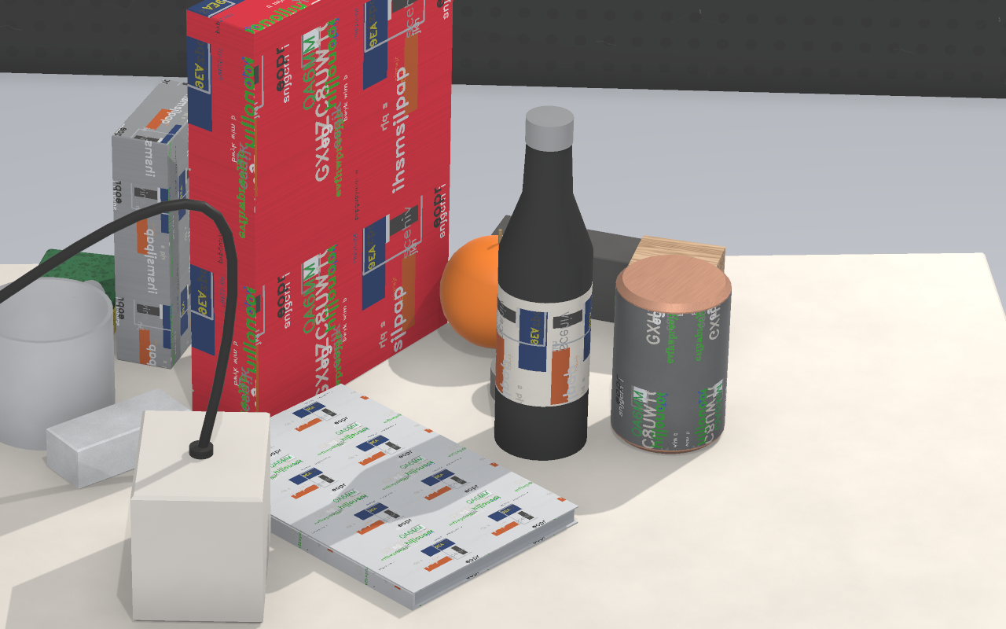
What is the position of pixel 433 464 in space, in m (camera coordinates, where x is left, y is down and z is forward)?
(0.044, 0.095, 2.799)

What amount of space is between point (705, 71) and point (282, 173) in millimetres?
2669

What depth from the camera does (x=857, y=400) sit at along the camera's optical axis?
2.91 m

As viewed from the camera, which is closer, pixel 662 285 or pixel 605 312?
pixel 662 285

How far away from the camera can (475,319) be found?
2920 millimetres

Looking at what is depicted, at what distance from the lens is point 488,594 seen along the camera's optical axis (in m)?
2.69

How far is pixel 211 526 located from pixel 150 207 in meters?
0.19

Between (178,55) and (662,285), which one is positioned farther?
(178,55)

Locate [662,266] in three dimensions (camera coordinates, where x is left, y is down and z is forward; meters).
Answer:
(-0.102, -0.030, 2.830)

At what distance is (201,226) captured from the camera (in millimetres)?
2802

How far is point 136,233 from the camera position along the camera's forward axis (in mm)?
2881

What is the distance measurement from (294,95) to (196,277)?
0.14 metres

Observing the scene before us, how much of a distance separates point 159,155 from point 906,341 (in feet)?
1.72

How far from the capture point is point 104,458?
2789 mm

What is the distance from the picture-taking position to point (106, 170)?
5202 millimetres

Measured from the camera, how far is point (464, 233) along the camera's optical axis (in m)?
5.08

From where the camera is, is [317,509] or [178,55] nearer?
[317,509]
